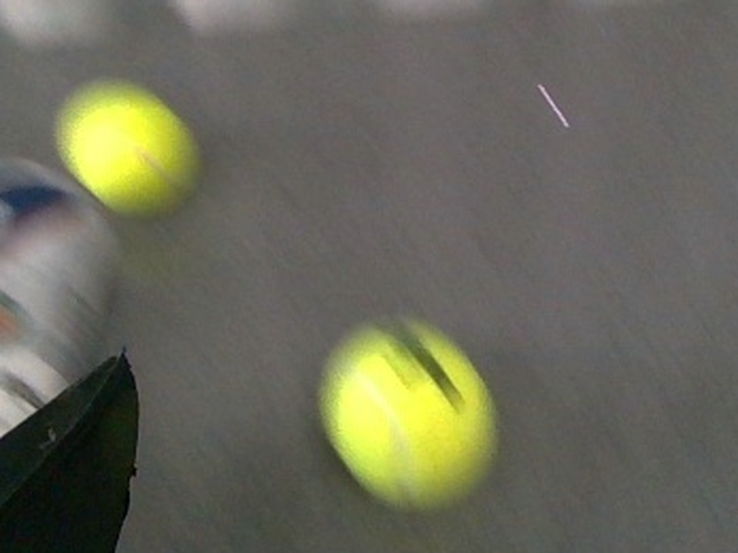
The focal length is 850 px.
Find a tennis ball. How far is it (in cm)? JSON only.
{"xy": [405, 407], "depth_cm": 32.9}
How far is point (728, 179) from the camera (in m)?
0.579
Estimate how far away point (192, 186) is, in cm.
56.2
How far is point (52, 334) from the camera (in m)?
0.375
